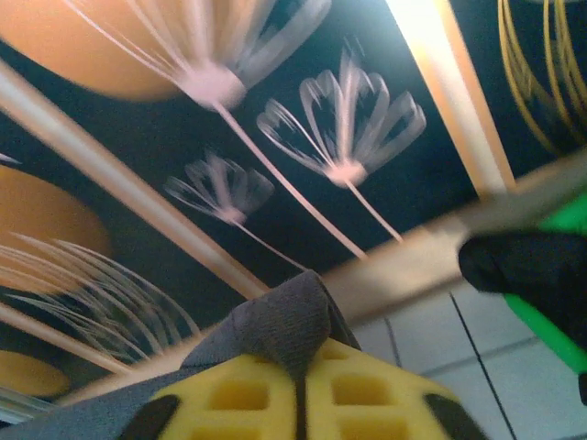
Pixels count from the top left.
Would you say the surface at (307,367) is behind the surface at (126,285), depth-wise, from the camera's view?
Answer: No
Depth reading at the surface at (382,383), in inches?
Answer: 2.7 in
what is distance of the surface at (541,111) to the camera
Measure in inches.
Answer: 14.5 in
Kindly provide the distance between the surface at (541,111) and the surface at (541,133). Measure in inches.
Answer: 1.1 in
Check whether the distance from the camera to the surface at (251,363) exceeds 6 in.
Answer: No
